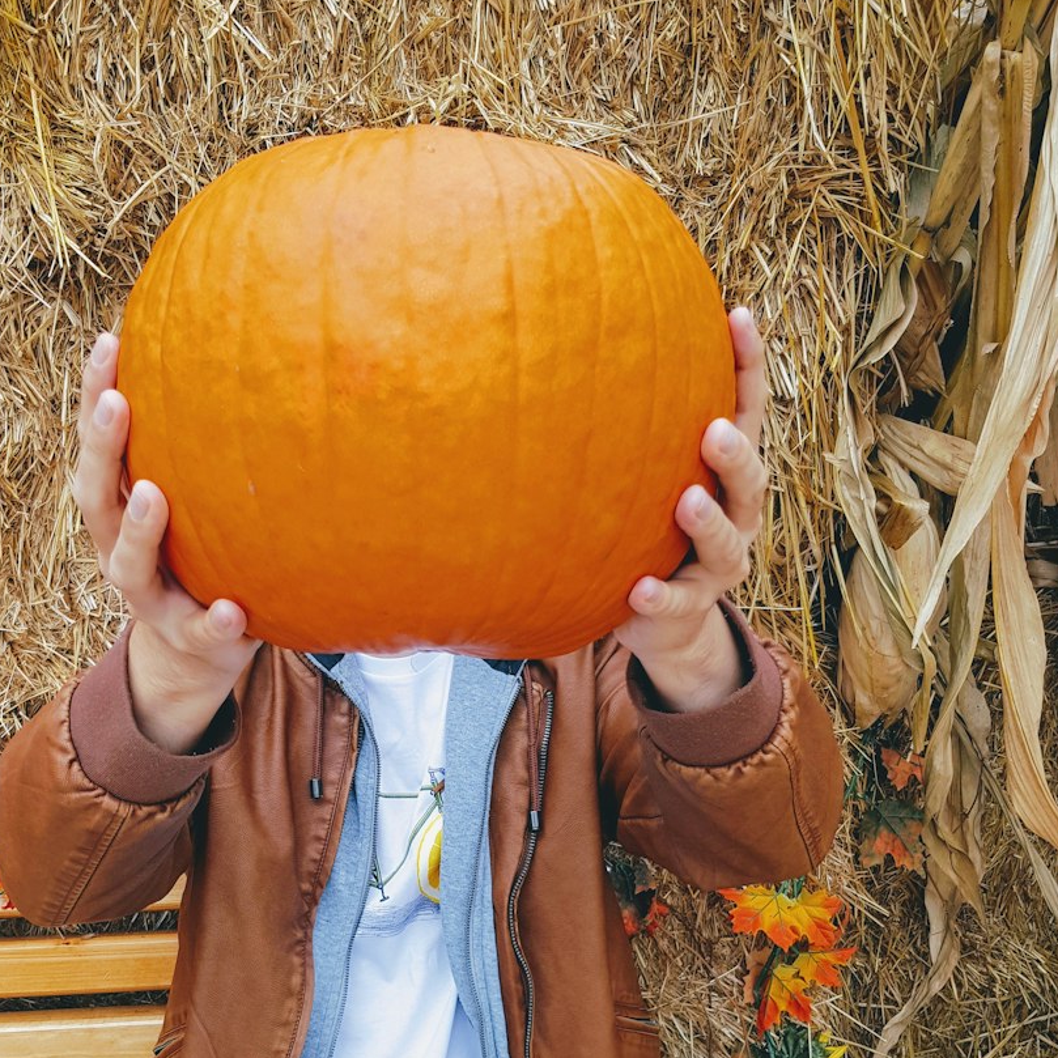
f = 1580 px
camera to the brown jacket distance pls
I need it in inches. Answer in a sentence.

The range from the camera to the brown jacket is 45.5 inches.

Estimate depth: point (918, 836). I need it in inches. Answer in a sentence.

In this image, the depth of point (918, 836) is roughly 63.6 inches.

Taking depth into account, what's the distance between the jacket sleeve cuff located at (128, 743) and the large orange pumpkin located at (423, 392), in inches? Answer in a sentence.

In the real scene, the jacket sleeve cuff located at (128, 743) and the large orange pumpkin located at (423, 392) are separated by 12.9 inches, point to point.

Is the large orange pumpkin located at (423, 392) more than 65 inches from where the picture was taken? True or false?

false

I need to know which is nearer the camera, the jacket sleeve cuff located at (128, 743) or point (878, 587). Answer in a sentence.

Weighing the jacket sleeve cuff located at (128, 743) against point (878, 587) for camera distance, the nearer is the jacket sleeve cuff located at (128, 743).

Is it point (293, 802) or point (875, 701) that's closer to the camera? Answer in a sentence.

Point (293, 802) and point (875, 701) differ in depth, and the closer of them is point (293, 802).

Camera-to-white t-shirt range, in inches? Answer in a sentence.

The picture puts the white t-shirt at a depth of 46.6 inches.

